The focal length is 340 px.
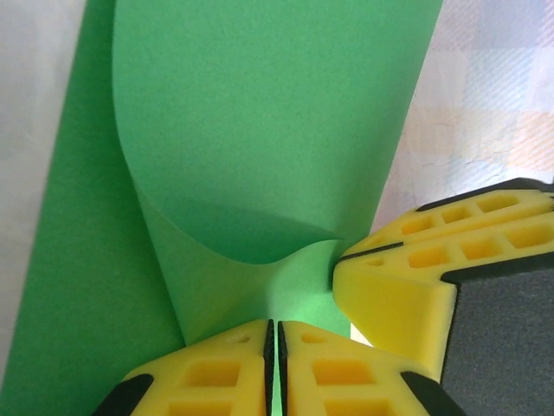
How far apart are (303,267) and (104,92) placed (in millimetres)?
66

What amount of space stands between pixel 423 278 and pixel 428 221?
0.124ft

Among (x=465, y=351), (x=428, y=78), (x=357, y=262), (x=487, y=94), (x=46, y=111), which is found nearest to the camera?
(x=46, y=111)

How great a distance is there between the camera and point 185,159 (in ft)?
0.208

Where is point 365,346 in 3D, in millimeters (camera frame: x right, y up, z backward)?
(20, -29, -73)

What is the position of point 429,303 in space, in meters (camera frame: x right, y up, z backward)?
(0.036, -0.021, -0.077)

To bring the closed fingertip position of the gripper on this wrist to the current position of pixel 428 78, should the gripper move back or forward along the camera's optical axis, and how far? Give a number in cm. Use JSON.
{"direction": "forward", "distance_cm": 3.2}

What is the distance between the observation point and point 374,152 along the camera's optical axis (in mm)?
109

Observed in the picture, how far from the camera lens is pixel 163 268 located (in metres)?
0.065

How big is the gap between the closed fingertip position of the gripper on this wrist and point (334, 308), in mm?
29

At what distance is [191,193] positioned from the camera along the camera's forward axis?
0.218 feet

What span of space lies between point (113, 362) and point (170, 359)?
0.011m

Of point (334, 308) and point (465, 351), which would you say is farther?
point (334, 308)

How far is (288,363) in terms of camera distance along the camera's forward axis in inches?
2.66

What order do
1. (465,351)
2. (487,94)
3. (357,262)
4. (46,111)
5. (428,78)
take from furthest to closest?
(487,94) > (428,78) > (357,262) > (465,351) > (46,111)

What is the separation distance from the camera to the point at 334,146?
9.3 cm

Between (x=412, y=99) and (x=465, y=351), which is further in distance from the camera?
(x=412, y=99)

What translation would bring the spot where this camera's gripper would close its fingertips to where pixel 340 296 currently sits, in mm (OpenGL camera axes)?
(20, 8, -12)

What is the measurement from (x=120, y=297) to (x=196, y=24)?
0.050 m

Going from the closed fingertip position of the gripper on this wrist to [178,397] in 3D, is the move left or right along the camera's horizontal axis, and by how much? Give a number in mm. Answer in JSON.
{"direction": "left", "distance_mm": 17}

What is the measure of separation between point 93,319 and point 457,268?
0.253 ft

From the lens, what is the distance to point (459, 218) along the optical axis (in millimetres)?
109

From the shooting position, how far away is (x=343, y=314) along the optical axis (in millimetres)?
107

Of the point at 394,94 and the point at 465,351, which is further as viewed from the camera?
the point at 394,94

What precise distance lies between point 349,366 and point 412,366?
0.040ft

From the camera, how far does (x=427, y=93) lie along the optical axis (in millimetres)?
126

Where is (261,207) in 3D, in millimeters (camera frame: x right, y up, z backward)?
(-2, 0, -80)
